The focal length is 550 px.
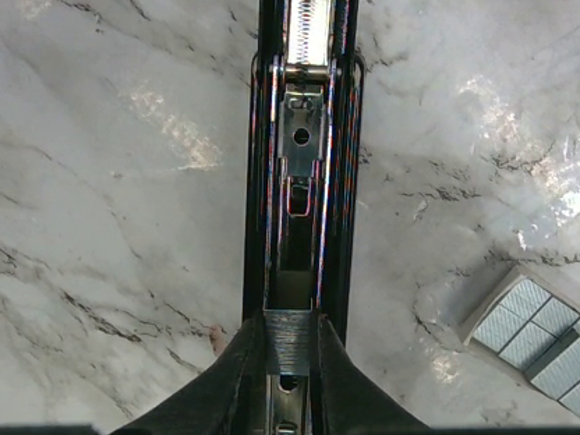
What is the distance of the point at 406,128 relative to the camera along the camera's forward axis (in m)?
0.164

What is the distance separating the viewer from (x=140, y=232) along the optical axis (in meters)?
0.181

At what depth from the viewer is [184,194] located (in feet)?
0.577

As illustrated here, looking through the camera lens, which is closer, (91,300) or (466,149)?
(466,149)

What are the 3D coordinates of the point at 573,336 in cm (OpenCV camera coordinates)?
(9.1, 3.8, 16.8)

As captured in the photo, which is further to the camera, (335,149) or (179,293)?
(179,293)

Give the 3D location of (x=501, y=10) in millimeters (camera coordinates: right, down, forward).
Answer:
(59, -57, 153)

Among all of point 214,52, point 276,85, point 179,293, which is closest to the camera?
point 276,85

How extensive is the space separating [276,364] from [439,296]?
0.063m

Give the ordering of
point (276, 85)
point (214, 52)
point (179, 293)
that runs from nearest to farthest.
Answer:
point (276, 85), point (214, 52), point (179, 293)

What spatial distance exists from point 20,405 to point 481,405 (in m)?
0.172

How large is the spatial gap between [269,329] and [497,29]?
10.5cm

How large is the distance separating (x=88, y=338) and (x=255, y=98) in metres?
0.110

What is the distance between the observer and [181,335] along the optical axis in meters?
0.191

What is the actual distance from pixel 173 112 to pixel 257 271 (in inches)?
2.19

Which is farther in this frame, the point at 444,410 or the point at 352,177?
the point at 444,410

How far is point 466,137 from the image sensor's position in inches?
6.44

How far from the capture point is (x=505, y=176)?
166mm

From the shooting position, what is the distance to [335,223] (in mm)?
148

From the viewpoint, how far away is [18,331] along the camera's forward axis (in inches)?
7.69

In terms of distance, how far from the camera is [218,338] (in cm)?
19.0

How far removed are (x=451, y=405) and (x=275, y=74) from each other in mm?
131

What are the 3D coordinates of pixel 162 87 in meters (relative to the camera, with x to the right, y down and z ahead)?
(-0.038, -0.038, 0.167)
